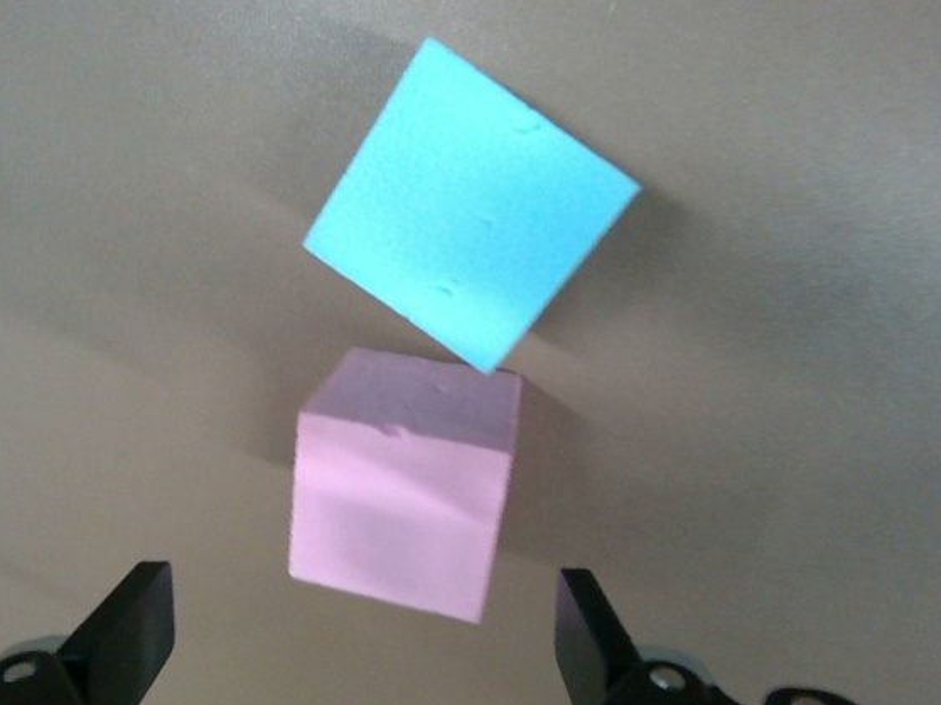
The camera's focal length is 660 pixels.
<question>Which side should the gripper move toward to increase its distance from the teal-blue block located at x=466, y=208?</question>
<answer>left</answer>
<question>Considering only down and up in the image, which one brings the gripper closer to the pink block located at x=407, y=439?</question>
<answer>up</answer>
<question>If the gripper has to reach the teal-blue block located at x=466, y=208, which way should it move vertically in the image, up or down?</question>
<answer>up</answer>
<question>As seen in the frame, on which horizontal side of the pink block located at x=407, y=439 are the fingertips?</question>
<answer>left</answer>
